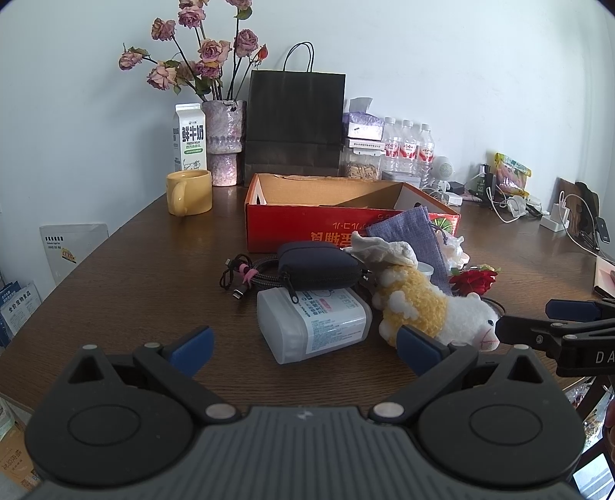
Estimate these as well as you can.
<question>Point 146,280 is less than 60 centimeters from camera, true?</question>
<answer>yes</answer>
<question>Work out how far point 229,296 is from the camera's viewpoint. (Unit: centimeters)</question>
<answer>approx. 31.3 centimeters</answer>
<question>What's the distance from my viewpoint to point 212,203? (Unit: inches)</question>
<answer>approx. 23.1 inches</answer>
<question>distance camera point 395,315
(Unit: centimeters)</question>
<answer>approx. 23.1 centimeters</answer>
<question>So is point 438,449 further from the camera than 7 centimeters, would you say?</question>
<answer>no</answer>
